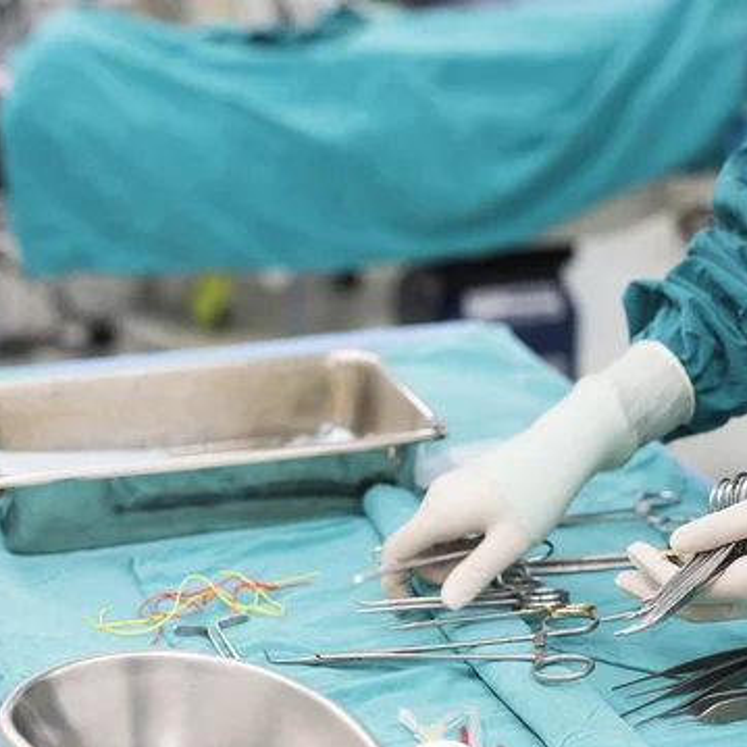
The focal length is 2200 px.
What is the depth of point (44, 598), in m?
1.28
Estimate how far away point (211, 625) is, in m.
1.25
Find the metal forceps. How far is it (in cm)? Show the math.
Position in the image: (448, 652)
Edge pixels: (269, 660), (585, 656)
Size in pixels = sqrt((585 - 269)**2 + (660 - 656)**2) = 316 px
Physical size ~ 17.0 cm
Distance = focal length * physical size / size in pixels = 2200 * 17.0 / 316 = 118.4 cm
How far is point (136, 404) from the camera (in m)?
1.49
